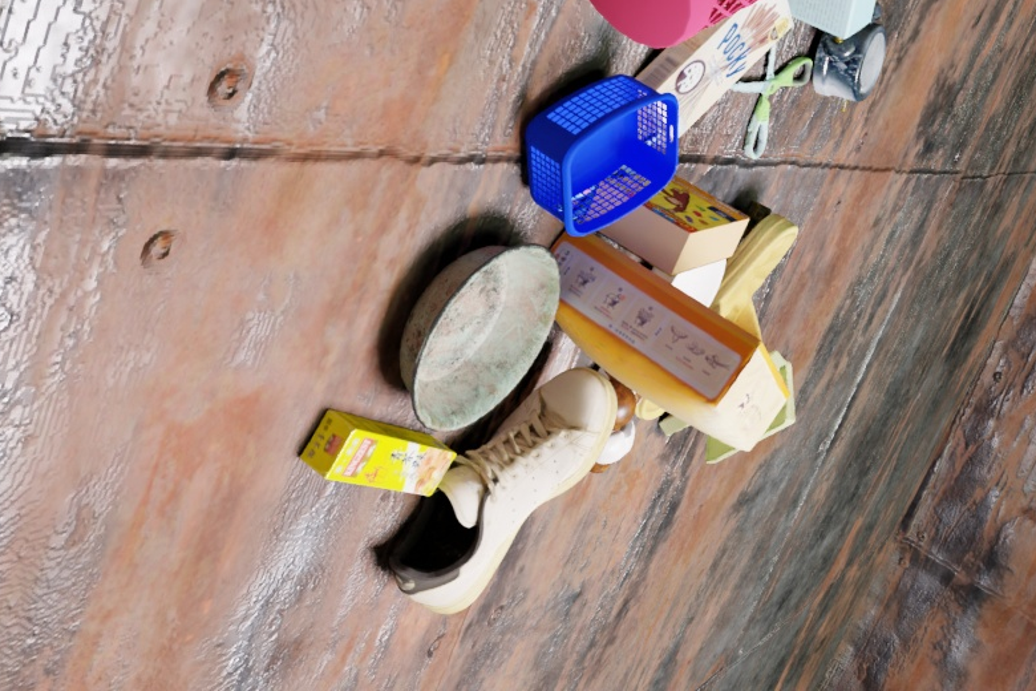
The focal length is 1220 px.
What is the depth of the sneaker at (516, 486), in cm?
100.8
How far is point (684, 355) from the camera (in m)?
0.97
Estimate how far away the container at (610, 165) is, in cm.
90.7
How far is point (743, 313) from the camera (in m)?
1.23
